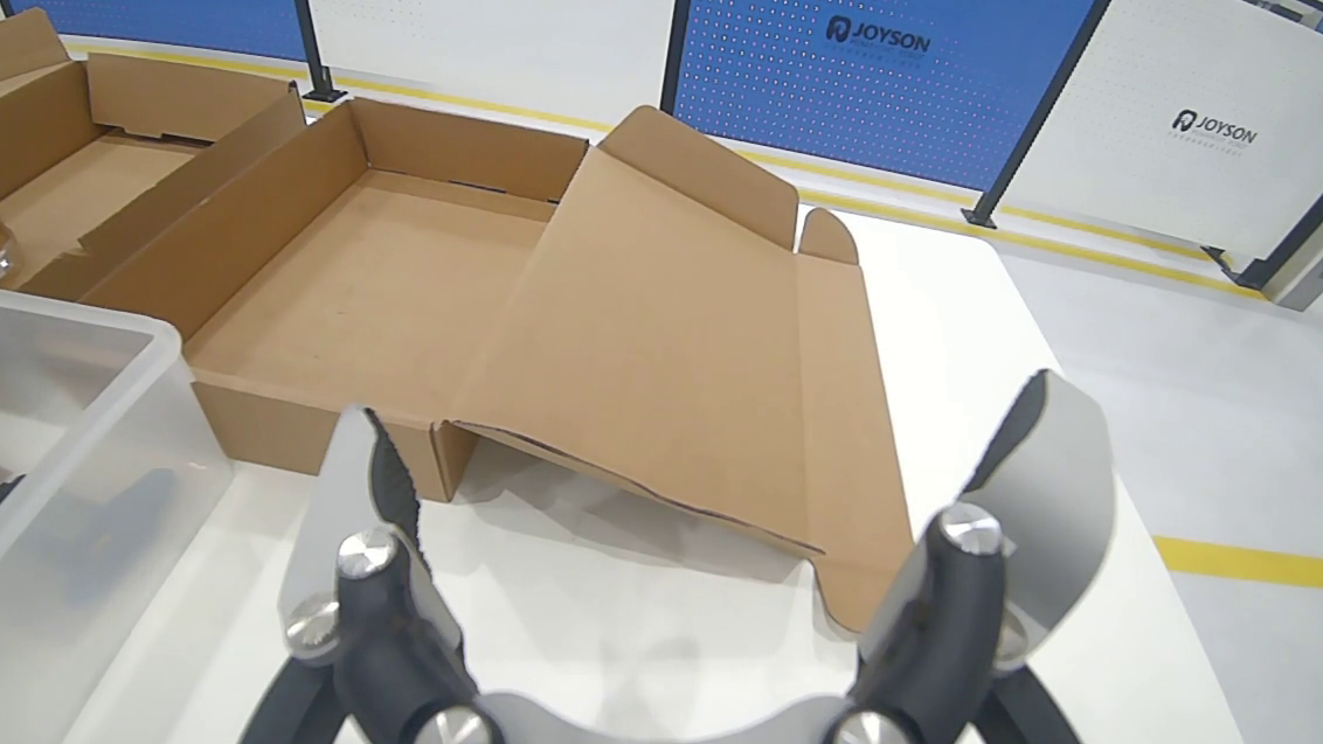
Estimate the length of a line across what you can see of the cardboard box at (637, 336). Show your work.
True span ~ 48.1 cm
Opposite edges: (191, 212), (884, 405)
Span in pixels = sqrt((884 - 191)**2 + (405 - 212)**2) = 719 px
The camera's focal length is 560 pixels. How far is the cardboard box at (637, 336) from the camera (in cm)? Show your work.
Distance from the camera = focal length * true span / span in pixels = 560 * 48.1 / 719 = 37.5 cm
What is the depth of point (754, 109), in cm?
233.5
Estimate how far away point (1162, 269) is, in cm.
245.9
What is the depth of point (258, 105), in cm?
47.1
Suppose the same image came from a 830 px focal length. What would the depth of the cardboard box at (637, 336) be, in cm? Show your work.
Distance from the camera = focal length * true span / span in pixels = 830 * 48.1 / 719 = 55.5 cm
